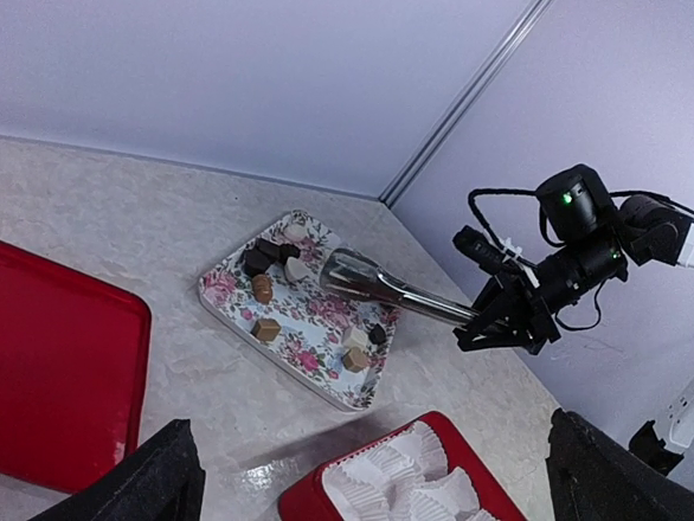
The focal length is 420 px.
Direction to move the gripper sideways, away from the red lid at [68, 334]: right.
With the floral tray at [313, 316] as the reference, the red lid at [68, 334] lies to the left in the picture.
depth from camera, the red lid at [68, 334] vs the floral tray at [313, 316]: closer
